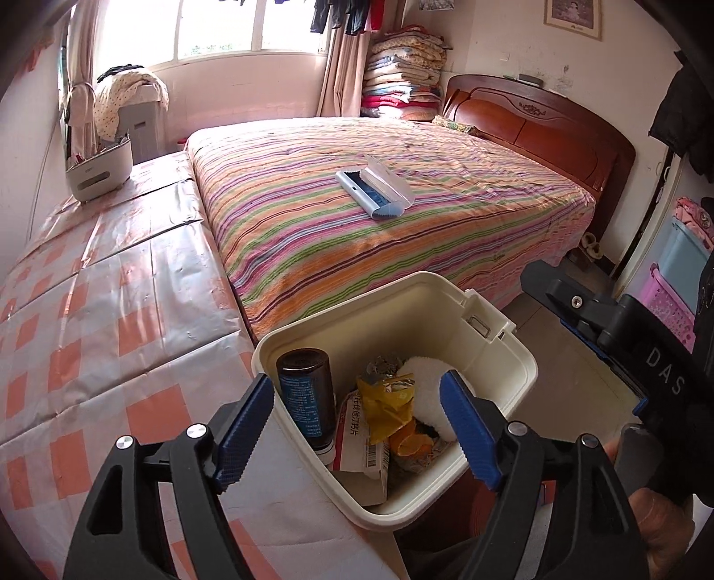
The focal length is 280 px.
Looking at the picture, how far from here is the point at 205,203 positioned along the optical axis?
0.49 meters

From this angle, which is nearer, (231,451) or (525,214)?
(231,451)

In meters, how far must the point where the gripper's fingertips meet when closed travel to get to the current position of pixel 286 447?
0.08

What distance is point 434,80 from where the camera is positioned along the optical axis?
1.90 meters

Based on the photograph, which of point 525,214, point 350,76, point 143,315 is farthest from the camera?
point 350,76

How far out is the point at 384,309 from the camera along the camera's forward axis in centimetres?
27.5

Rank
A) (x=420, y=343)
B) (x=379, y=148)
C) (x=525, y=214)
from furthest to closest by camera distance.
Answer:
(x=379, y=148) > (x=525, y=214) > (x=420, y=343)

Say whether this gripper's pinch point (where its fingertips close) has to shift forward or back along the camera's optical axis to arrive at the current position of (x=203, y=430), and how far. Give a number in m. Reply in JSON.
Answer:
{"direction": "back", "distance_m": 0.062}

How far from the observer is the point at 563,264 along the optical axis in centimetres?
136.3

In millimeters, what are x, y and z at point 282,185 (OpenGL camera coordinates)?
(-132, 208, -443)

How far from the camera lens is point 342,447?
250 millimetres

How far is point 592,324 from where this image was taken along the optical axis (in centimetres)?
8.5

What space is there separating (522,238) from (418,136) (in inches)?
33.70

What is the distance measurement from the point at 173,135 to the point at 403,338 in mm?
2681

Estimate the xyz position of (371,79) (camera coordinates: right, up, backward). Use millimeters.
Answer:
(146, 2206, -2033)

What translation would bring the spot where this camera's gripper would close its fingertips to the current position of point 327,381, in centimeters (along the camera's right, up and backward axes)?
(-2.3, -2.6, -7.8)

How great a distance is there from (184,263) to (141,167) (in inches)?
27.79

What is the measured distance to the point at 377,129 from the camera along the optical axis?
3.535 ft

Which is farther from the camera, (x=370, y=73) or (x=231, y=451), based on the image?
(x=370, y=73)

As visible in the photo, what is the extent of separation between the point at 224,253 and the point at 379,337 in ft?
0.84

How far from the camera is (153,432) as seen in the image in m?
0.14

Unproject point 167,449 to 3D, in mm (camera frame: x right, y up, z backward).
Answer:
(-60, -46, -62)

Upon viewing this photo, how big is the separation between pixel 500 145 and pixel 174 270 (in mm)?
2189

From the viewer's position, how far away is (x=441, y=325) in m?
0.31

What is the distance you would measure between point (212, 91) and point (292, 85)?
79.5 cm

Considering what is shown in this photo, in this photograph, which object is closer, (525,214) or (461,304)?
(461,304)

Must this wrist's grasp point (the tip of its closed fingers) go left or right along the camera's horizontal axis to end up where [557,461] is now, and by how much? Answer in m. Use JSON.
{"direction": "right", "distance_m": 0.060}
